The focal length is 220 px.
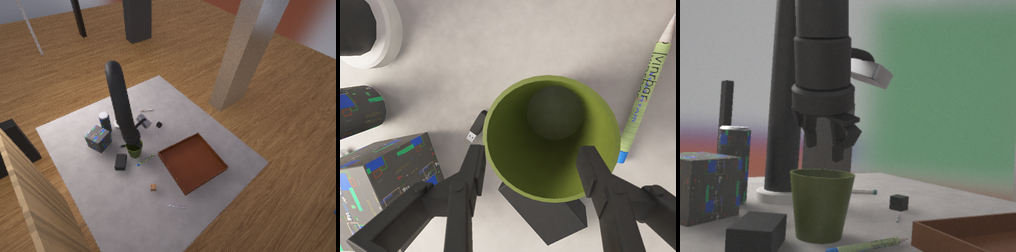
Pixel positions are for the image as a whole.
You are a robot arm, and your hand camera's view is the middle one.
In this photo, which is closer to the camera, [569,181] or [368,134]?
[569,181]

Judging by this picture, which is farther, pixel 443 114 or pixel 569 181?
pixel 443 114

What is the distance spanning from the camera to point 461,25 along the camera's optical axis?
21.4cm

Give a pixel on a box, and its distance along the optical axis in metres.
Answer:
(548, 215), 0.214 metres

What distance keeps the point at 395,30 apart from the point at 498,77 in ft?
0.39

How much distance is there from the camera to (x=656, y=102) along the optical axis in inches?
7.44

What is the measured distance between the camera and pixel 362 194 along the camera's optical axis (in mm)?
192

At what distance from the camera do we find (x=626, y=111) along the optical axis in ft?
0.65

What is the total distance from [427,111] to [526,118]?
0.12 meters

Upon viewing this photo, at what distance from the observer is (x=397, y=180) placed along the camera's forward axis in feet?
0.69

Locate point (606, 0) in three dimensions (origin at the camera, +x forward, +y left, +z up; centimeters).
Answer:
(17.6, -8.1, 10.3)

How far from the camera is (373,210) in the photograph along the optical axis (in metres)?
0.20

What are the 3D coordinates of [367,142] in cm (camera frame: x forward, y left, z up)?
(29.5, 19.3, -2.3)

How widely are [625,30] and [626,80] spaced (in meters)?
0.04

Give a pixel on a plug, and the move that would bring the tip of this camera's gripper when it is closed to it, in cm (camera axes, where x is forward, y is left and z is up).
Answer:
[477,126], offset (11.5, 4.5, 1.5)

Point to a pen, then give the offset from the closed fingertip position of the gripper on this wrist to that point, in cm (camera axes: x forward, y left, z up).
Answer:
(646,89), offset (6.7, -10.3, 4.5)

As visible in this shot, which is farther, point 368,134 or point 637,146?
point 368,134

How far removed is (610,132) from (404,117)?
23.3cm

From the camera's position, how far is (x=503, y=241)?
28.3 cm

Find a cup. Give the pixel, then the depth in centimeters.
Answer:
(548, 136), 22.0 centimeters

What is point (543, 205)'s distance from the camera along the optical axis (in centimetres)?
21.2
